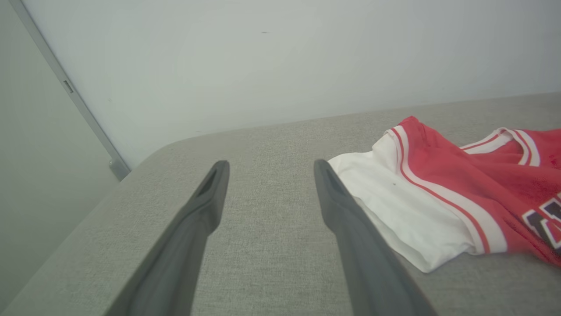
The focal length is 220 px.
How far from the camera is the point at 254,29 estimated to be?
0.49m

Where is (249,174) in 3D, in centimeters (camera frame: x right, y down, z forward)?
(-3.9, 3.0, 29.6)

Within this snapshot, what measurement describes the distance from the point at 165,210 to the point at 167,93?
44.5 centimetres

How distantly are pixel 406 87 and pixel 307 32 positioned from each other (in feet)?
0.92

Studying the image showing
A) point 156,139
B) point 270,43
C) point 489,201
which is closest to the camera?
point 489,201

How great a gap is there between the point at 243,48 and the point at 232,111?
6.81 inches

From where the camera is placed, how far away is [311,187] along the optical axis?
248 mm

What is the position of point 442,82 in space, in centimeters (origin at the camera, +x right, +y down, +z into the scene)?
(40.1, -16.9, 50.6)

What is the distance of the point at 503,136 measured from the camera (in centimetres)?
24.8

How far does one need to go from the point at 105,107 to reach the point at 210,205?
31.33 inches

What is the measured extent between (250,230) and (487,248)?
0.20 m

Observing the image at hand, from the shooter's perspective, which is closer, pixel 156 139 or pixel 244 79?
pixel 244 79

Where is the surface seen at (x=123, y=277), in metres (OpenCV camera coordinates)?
(-0.155, 0.126, 0.207)

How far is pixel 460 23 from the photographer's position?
43.5cm

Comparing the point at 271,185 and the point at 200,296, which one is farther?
the point at 271,185

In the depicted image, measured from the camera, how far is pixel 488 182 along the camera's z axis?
165 mm

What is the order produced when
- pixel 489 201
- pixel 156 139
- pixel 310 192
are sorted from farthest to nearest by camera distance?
pixel 156 139 > pixel 310 192 > pixel 489 201

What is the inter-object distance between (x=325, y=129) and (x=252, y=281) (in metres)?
0.26

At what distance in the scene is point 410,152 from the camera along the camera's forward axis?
227 mm

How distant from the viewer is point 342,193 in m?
0.08

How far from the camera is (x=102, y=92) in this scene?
0.63m

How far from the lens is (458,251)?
0.16 metres

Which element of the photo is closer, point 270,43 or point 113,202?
point 113,202
